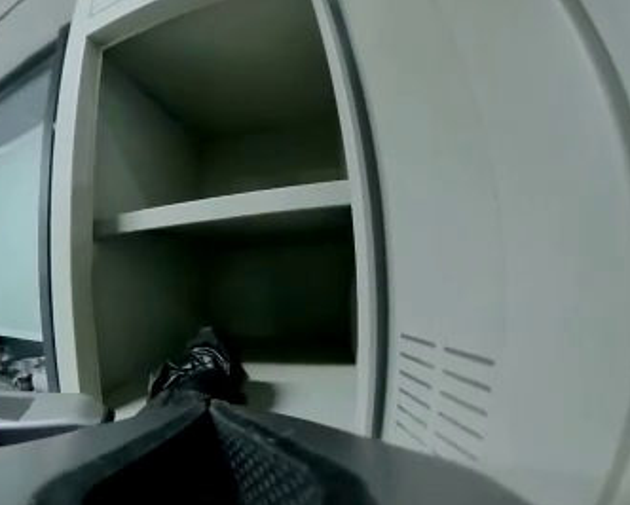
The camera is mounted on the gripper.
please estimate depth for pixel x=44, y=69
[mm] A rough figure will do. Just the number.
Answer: 1067
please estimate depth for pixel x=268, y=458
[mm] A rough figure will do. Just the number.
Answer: 72
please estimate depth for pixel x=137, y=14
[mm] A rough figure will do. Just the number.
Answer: 204
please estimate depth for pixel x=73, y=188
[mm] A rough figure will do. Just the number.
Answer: 195
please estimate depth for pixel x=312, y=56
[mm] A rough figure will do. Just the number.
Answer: 345
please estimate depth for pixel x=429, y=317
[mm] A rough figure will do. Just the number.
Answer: 152
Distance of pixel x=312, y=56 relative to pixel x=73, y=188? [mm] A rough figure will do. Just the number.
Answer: 334
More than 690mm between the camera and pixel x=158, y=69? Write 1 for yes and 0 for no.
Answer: 0
